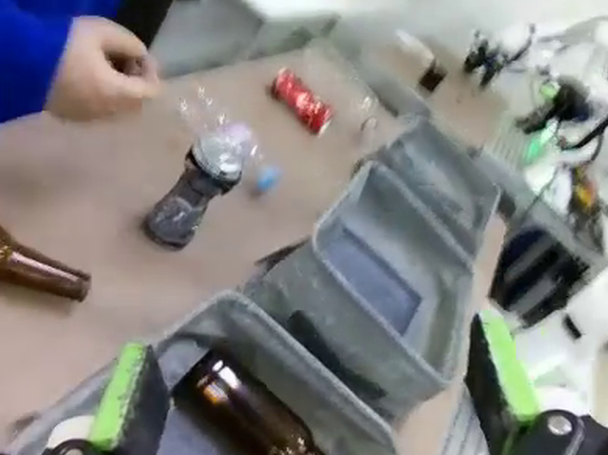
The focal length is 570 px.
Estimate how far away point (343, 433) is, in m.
0.491
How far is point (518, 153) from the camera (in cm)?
218.8
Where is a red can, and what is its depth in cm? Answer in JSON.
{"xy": [289, 88], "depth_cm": 96.7}
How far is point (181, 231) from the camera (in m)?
0.576
